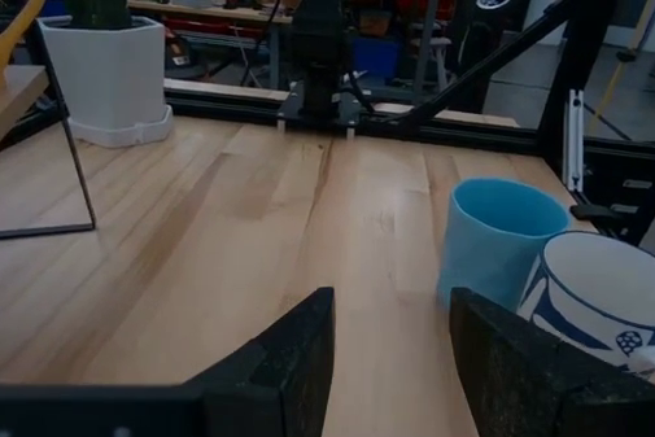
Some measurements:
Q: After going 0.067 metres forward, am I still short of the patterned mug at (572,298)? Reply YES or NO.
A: YES
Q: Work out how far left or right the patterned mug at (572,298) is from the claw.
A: right 0.098 metres
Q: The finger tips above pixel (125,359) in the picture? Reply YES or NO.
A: YES
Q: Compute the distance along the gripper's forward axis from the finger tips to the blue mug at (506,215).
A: 0.243 metres
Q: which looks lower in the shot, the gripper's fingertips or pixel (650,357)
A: pixel (650,357)
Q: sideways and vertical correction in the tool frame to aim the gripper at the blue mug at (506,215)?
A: right 0.112 metres / down 0.048 metres
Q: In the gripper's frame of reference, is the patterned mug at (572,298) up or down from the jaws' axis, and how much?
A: down 0.047 metres
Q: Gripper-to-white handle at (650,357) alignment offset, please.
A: right 0.129 metres / down 0.068 metres
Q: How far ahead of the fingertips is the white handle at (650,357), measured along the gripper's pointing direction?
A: 0.073 metres
